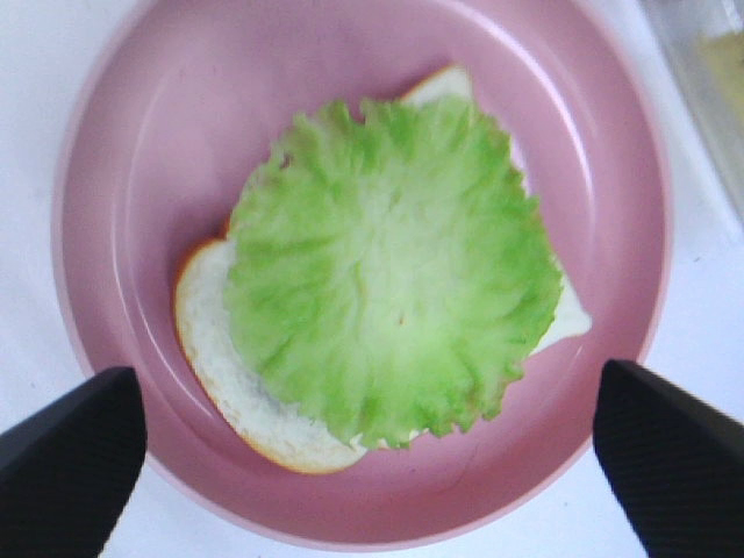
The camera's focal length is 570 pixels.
- gripper lateral delta to the lettuce (inches; positive means right): +0.4
- the lettuce axial distance ahead of gripper (inches): 3.1
